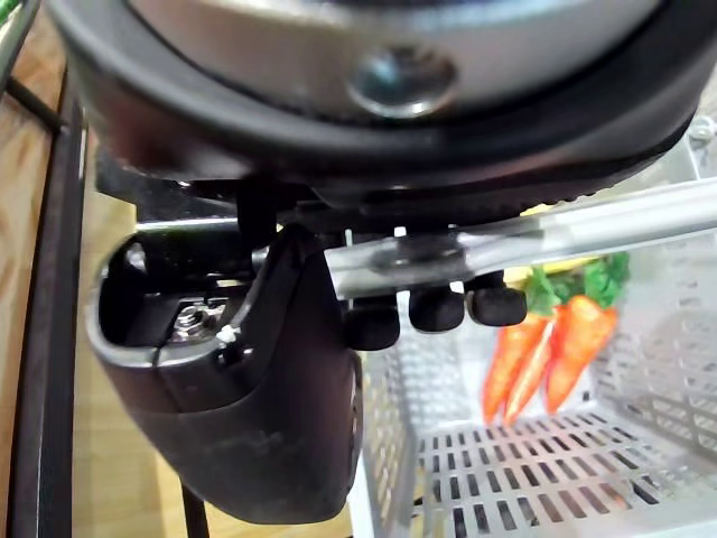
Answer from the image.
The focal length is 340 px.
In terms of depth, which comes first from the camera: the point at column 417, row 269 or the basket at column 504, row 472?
point at column 417, row 269

